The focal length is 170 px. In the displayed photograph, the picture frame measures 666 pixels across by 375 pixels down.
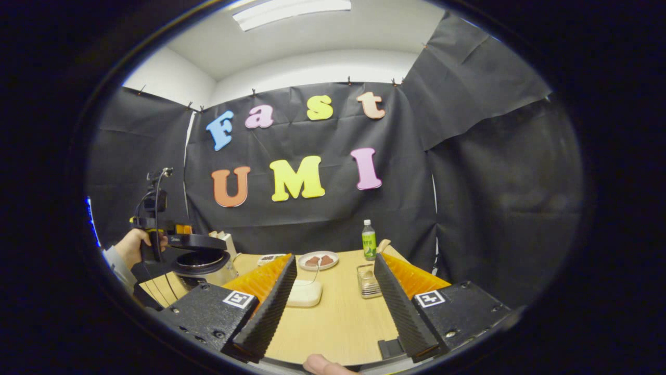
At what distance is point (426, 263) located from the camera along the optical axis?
3.235ft

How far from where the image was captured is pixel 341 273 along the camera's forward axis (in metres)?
0.618

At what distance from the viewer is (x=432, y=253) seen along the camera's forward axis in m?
0.984

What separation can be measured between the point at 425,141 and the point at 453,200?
50.7 centimetres

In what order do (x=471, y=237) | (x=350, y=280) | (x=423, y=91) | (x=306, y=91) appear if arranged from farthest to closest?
(x=306, y=91), (x=423, y=91), (x=471, y=237), (x=350, y=280)

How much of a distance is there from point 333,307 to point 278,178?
3.079ft

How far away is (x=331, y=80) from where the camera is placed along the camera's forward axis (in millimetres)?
1228

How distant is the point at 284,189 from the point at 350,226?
519 millimetres

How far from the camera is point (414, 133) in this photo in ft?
3.500

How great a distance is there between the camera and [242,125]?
108.6cm

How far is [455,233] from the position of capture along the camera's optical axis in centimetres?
80.2

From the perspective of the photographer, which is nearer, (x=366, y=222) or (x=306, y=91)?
(x=366, y=222)

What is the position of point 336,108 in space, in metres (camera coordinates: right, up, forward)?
(0.029, 0.742, 1.169)

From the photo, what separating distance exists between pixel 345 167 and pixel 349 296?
87.0 centimetres

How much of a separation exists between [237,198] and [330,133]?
841 millimetres

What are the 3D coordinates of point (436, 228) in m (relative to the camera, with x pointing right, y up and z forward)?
(0.733, -0.295, 0.983)

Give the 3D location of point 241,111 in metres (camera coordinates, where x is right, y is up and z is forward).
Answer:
(-0.769, 0.769, 1.098)

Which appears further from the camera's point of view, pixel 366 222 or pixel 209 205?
pixel 209 205

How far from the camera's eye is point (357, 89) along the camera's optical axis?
3.914 ft

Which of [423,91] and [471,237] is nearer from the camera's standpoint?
[471,237]

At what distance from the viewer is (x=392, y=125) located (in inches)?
42.82

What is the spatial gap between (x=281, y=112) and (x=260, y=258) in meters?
1.190

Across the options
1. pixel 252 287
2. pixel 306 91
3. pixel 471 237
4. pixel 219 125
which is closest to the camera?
pixel 252 287
